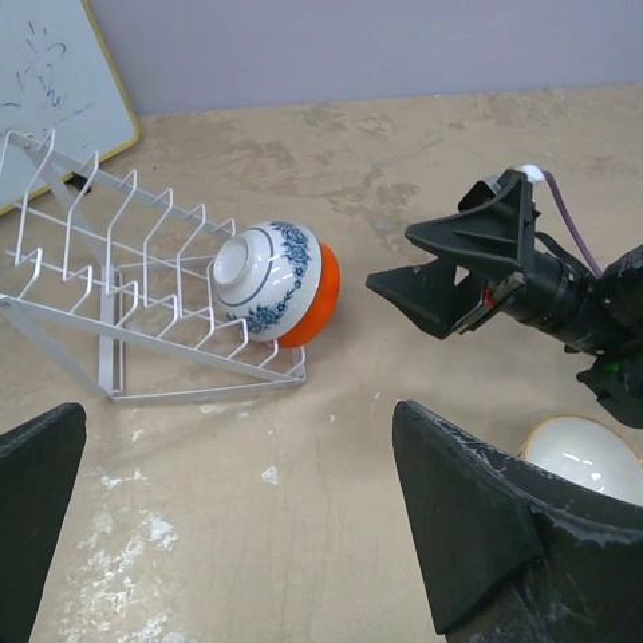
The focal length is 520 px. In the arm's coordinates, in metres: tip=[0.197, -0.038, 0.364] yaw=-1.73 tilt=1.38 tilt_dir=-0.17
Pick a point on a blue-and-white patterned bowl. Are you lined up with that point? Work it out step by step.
Blue-and-white patterned bowl: at (267, 268)
Going straight down, the gripper lands at: (233, 567)
Offset right in the image ≈ 0.022 m
Offset up in the image ≈ 0.218 m
Image right, in the arm's axes = (cos(yaw), sin(yaw)) = (cos(-1.73), sin(-1.73)) = (-0.159, -0.987)
Image up, in the arm's axes = (-sin(yaw), cos(yaw)) = (0.987, -0.159)
Move = offset right · image right + offset up · image up = 0.022 · (-0.159, -0.987) + 0.218 · (0.987, -0.159) = (0.212, -0.056) m
Target = tip + move = (0.197, -0.038) + (0.212, -0.056) = (0.409, -0.094) m
Length of the move = √(0.212² + (-0.056)²) = 0.219 m
Lined up (within 0.02 m)? 0.219 ≥ 0.02, so no
